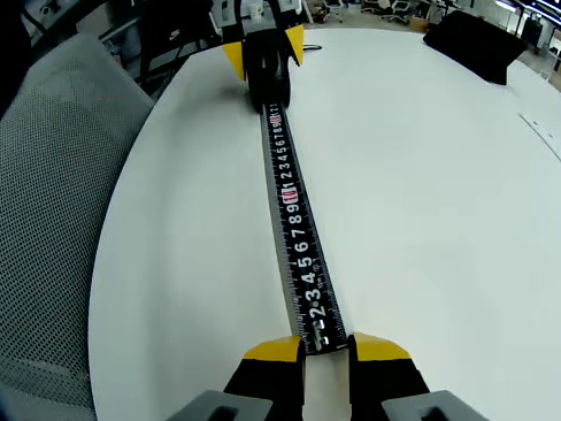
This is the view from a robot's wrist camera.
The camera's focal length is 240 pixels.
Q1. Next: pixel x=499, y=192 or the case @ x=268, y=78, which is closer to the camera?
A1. Pixel x=499, y=192 is closer to the camera.

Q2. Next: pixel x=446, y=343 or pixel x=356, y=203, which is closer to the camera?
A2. Pixel x=446, y=343 is closer to the camera.

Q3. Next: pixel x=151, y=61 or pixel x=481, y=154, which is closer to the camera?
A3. Pixel x=481, y=154 is closer to the camera.

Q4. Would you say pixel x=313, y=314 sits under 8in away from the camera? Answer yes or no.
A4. yes

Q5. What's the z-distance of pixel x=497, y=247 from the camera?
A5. 5.0in, roughly.

